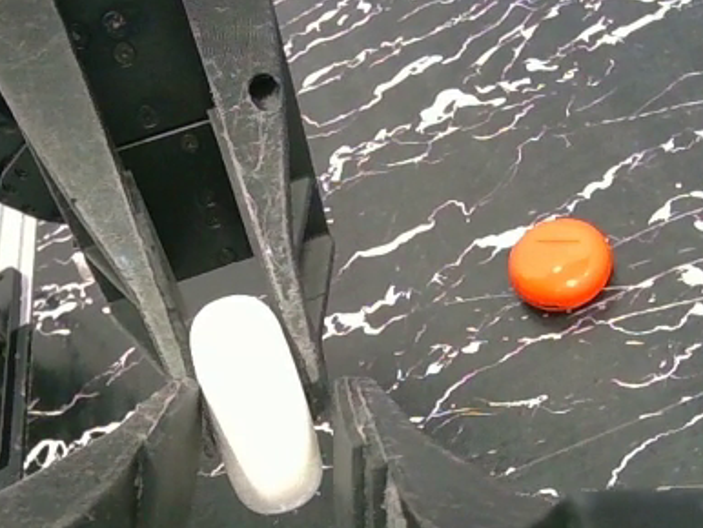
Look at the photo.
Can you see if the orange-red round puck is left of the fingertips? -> No
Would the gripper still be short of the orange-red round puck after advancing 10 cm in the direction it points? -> Yes
